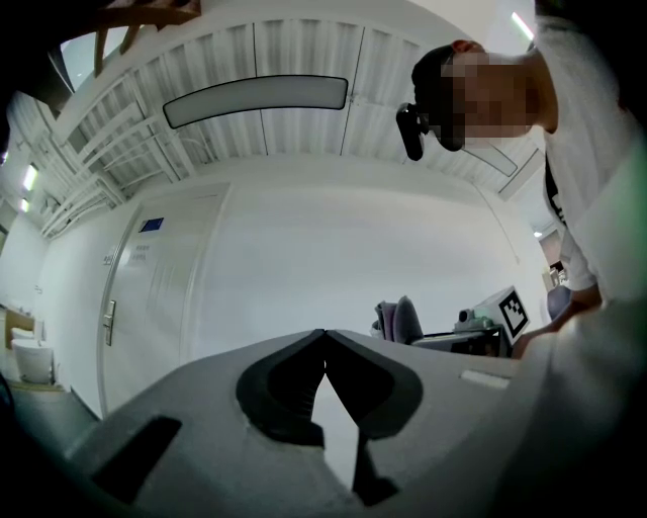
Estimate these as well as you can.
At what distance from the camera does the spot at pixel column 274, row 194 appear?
103.1 cm
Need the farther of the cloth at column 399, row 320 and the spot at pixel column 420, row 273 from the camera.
The spot at pixel column 420, row 273
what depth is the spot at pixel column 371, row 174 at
125.2 cm
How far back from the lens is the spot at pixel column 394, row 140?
122.4 cm
